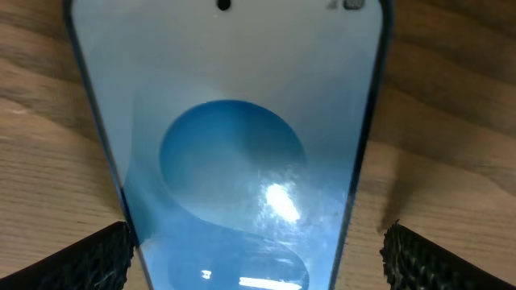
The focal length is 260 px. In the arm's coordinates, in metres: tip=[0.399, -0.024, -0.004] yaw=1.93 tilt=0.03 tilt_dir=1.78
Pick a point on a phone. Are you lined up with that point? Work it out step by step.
Phone: at (231, 83)
Going straight down, the gripper lands at: (257, 237)
Offset right in the picture ≈ -0.007 m
Offset up in the picture ≈ 0.057 m
Picture right, in the arm's axes = (cos(yaw), sin(yaw)) = (cos(1.93), sin(1.93)) = (-0.352, 0.936)
Picture up, in the arm's axes = (-sin(yaw), cos(yaw)) = (-0.936, -0.352)
Move = offset right · picture right + offset up · picture up = -0.007 · (-0.352, 0.936) + 0.057 · (-0.936, -0.352) = (-0.051, -0.027) m
New position = tip + move = (0.399, -0.024) + (-0.051, -0.027) = (0.348, -0.051) m
Distance to move = √((-0.051)² + (-0.027)²) = 0.058 m
Lined up (within 0.02 m)? 0.058 ≥ 0.02, so no
